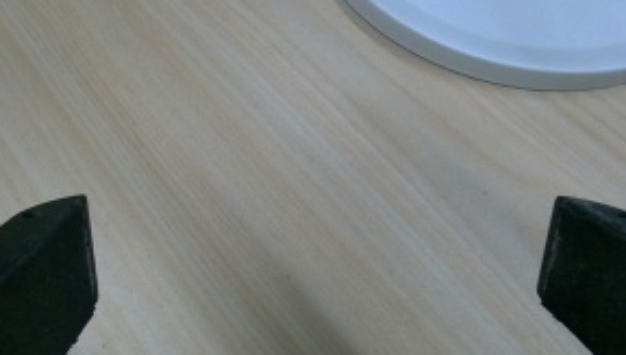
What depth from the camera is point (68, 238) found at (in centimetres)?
7.8

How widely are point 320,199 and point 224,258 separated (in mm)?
43

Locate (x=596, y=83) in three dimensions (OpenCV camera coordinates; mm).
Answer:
(114, -38, 200)

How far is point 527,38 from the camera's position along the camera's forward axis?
19.9cm

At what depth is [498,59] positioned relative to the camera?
0.194 meters

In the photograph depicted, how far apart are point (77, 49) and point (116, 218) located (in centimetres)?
8.3

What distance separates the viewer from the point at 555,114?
0.654 ft

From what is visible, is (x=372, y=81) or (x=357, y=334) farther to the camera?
(x=372, y=81)

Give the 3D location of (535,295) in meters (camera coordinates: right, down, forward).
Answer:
(0.079, 0.042, 0.173)

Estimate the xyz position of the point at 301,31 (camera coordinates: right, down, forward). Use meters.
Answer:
(-0.006, -0.064, 0.210)

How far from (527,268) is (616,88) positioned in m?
0.089

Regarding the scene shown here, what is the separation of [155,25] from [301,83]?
7.3 centimetres

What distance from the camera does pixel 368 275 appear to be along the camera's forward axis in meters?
0.173

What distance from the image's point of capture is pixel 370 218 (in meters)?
0.181

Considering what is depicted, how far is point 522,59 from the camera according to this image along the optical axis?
19.4 cm

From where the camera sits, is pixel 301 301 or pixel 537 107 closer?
pixel 301 301

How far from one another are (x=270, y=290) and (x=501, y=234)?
0.088 metres

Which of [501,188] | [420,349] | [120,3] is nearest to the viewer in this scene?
[420,349]

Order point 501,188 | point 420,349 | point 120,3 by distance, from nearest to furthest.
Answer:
point 420,349
point 501,188
point 120,3

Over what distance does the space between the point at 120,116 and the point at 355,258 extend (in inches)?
4.42

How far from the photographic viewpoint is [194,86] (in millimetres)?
198

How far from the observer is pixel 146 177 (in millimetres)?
183

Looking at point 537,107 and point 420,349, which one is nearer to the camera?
point 420,349
